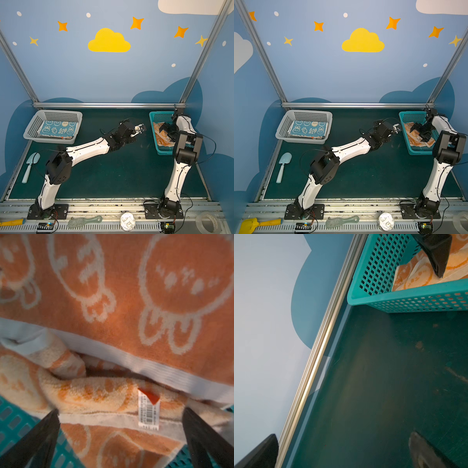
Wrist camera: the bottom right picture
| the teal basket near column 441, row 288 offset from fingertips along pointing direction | 110 millimeters. |
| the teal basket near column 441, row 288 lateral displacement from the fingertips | Right: 120 millimeters. |
